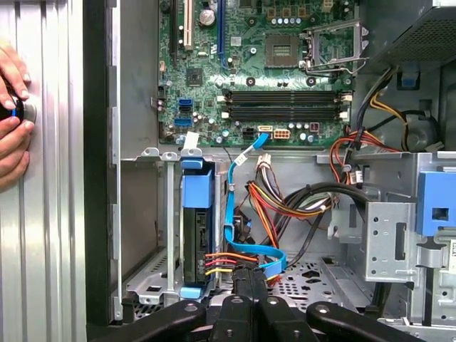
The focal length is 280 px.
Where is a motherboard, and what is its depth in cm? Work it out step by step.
Location: (251, 68)
Edge pixels: (159, 73), (352, 73)
Size in pixels = 352 - 159 = 193 px
Actual size ≈ 24.4 cm
Distance = focal length * actual size / size in pixels = 280 * 24.4 / 193 = 35.4 cm
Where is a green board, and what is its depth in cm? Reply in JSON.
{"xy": [197, 75], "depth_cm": 36.4}
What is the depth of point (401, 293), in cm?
22.5
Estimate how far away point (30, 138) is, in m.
0.41
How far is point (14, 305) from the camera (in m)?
0.42
